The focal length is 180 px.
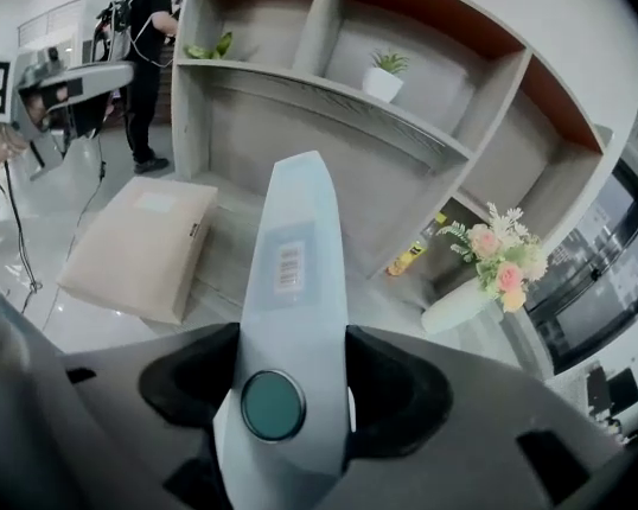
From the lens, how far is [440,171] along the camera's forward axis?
0.297 metres

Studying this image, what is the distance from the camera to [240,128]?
396mm

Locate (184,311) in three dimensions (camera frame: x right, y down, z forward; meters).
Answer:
(-0.224, 0.101, 0.247)

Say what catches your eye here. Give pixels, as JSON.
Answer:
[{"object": "person", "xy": [147, 38]}, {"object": "packet", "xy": [293, 275]}, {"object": "round dark button", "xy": [273, 405]}]

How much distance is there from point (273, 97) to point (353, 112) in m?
0.194

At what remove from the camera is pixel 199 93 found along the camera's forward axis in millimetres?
296

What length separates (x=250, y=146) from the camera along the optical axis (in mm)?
427

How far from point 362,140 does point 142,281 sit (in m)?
0.495

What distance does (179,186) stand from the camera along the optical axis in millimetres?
331

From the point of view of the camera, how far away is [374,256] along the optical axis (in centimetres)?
48.1

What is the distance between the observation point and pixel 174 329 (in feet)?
0.739

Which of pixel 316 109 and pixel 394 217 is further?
pixel 394 217

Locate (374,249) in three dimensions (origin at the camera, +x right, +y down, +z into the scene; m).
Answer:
(0.158, -0.014, 0.507)

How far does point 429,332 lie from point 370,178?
40.4 cm

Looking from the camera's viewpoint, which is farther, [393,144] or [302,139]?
[302,139]

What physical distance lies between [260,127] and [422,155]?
39.9 centimetres

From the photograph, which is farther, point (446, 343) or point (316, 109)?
point (446, 343)

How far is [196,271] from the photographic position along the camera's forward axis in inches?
11.73
